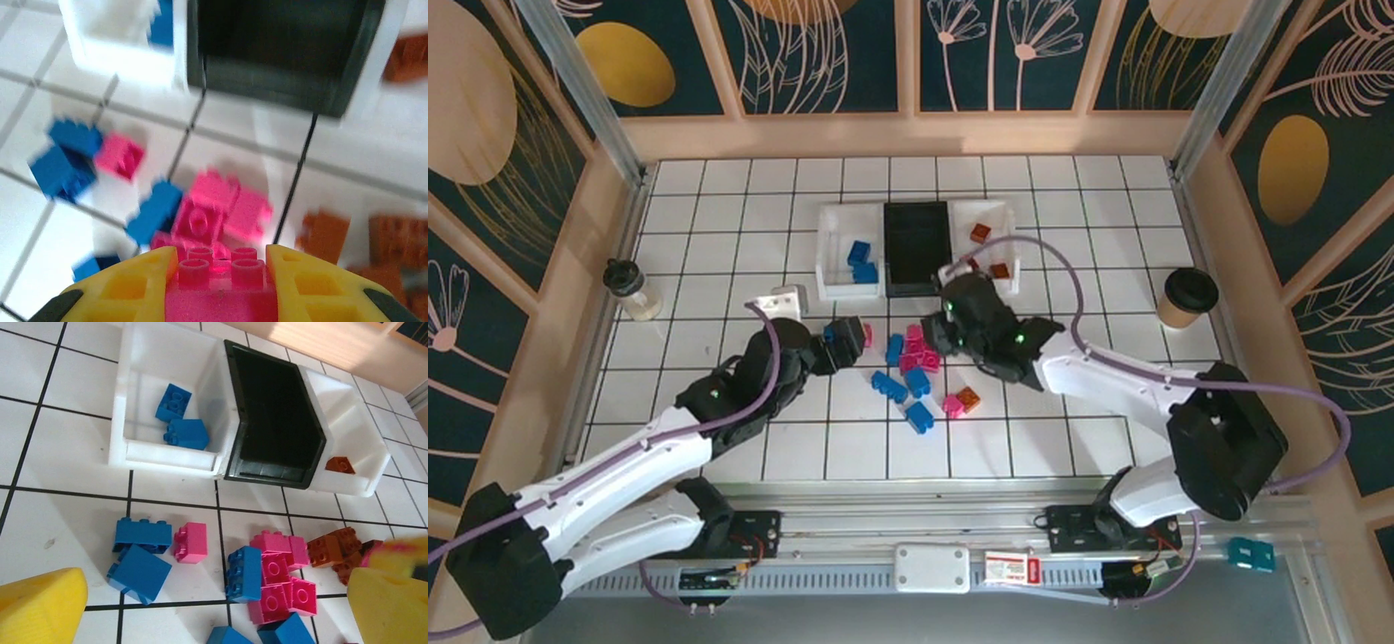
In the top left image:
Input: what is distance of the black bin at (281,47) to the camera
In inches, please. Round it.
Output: 9 inches
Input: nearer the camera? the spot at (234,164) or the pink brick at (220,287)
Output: the pink brick at (220,287)
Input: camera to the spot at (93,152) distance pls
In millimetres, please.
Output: 223 millimetres
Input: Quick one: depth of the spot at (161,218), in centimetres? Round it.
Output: 19 centimetres
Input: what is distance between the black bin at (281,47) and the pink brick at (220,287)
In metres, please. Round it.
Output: 0.22 metres
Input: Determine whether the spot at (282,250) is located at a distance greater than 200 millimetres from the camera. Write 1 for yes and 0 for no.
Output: 0
